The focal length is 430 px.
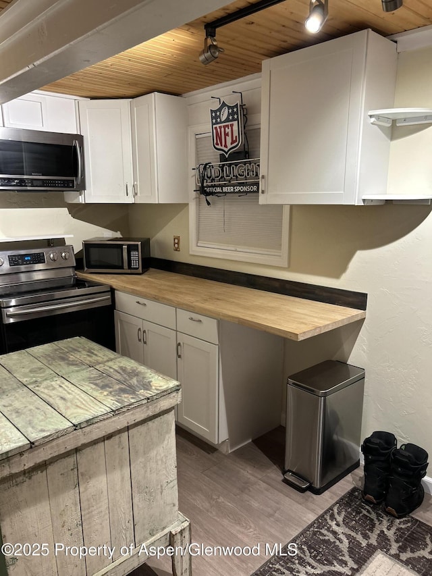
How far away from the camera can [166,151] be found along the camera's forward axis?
3.20m

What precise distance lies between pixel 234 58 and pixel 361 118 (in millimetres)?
852

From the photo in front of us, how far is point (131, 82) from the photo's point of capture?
2.89 m

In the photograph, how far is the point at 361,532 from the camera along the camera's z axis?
2.02 m

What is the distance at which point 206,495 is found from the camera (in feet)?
7.54

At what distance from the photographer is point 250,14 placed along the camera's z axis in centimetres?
181

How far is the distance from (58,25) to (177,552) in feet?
6.20

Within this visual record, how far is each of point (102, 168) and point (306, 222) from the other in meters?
1.72

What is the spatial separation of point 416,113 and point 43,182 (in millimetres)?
2476

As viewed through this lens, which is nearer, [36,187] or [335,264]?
[335,264]

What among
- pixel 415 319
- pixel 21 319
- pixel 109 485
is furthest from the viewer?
pixel 21 319

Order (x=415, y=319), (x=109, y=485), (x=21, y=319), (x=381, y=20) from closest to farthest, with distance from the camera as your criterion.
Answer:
(x=109, y=485) → (x=381, y=20) → (x=415, y=319) → (x=21, y=319)

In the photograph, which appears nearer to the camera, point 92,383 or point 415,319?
point 92,383

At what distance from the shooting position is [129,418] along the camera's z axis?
4.63 ft

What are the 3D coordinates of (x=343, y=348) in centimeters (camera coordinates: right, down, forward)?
(77, 37, 258)

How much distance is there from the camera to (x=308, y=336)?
2047 millimetres

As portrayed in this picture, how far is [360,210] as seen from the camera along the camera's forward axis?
2.38 meters

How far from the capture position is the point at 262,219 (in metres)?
2.93

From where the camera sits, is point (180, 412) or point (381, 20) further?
point (180, 412)

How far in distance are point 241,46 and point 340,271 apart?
1.32m

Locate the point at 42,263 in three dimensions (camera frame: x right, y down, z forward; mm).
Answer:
(-1330, -192, 3305)

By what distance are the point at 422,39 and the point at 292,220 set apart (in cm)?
113

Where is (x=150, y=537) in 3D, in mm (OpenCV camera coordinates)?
(-235, 898, 1551)
